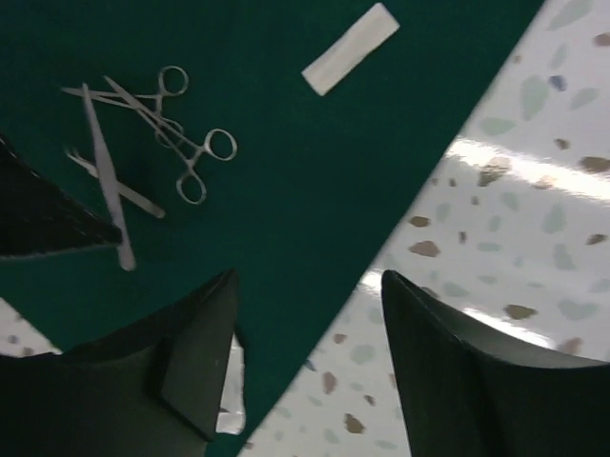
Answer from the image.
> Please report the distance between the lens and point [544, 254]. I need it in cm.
24.9
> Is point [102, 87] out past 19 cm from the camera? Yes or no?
yes
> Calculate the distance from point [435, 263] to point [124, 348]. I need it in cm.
23.6
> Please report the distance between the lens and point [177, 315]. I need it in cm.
9.6
